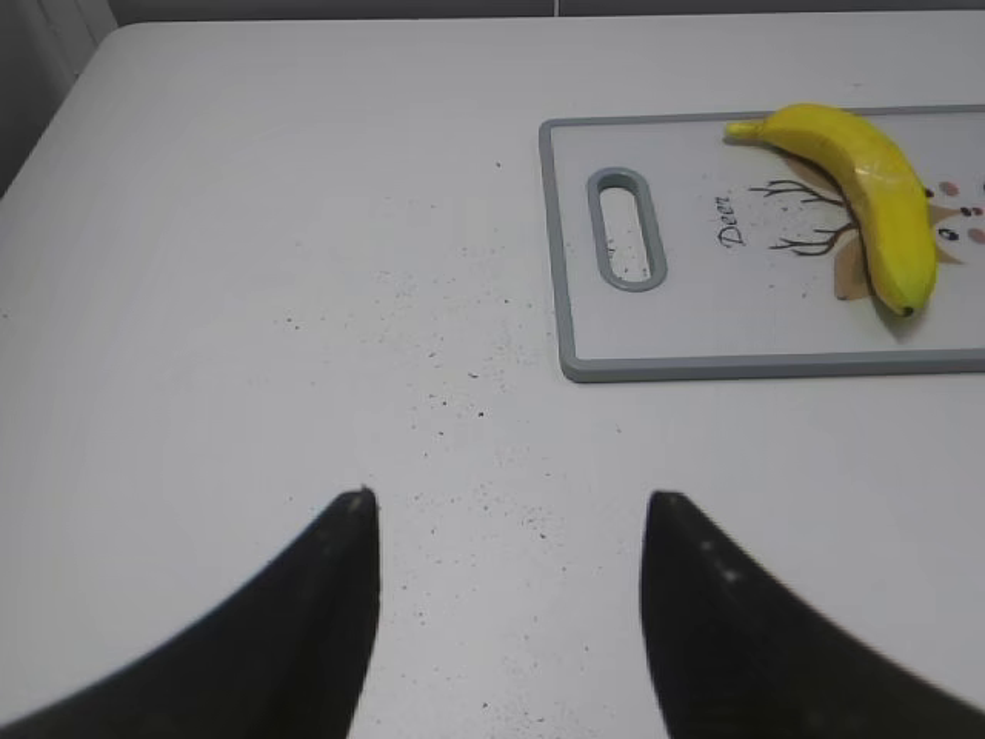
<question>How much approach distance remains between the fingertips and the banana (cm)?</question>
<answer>34.2</answer>
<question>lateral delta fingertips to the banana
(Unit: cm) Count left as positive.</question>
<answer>-21.6</answer>
